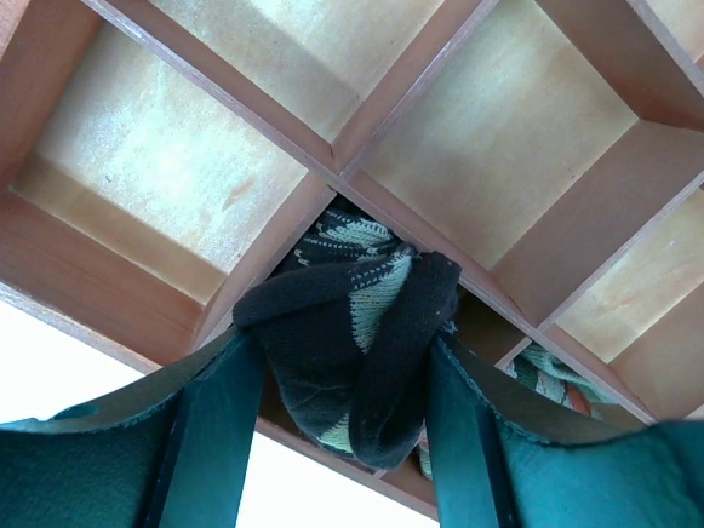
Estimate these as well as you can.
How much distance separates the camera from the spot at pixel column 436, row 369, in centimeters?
I'd say 11.5 centimeters.
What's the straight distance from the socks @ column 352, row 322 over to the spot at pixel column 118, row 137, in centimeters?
roughly 11.1 centimeters
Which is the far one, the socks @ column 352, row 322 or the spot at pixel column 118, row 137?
The spot at pixel column 118, row 137 is further away.
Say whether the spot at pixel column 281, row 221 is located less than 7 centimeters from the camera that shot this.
No.
